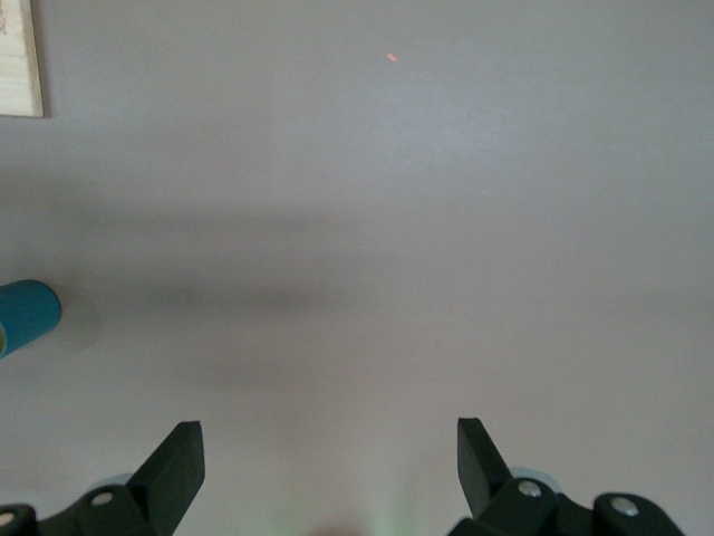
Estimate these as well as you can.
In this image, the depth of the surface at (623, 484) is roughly 636 mm.
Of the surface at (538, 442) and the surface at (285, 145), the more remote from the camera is the surface at (538, 442).
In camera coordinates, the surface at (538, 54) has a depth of 498 mm.
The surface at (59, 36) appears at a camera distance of 493 mm.
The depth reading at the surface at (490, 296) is 567 mm.
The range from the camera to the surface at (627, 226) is 545 mm.
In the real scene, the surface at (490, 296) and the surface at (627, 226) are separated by 193 mm, point to point.
